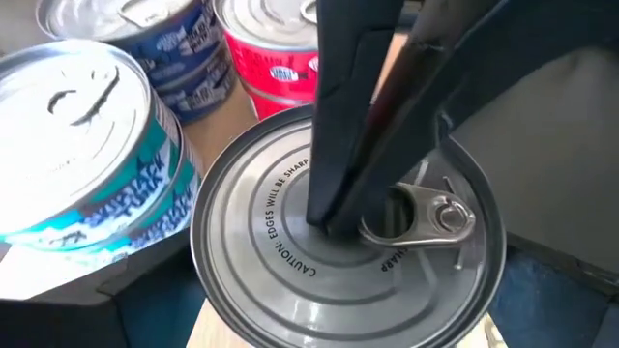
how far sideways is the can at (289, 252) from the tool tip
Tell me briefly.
Maybe 1.6 centimeters left.

